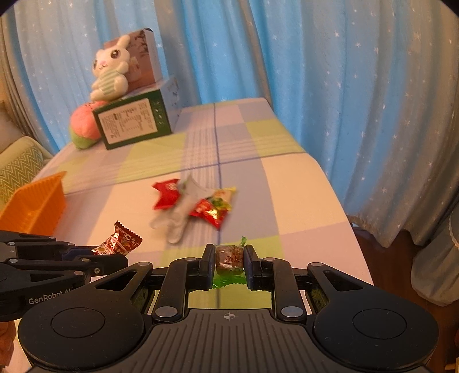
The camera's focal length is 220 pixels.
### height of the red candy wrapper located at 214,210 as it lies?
Around 1.8 centimeters.

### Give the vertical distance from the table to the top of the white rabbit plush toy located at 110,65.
Around 27.3 centimeters.

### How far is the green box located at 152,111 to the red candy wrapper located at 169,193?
Around 28.4 centimeters.

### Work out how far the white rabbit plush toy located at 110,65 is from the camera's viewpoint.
Around 41.9 centimeters.

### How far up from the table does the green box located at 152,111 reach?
Around 12.5 centimeters.

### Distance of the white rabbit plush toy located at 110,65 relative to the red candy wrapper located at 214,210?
Around 48.4 centimeters.

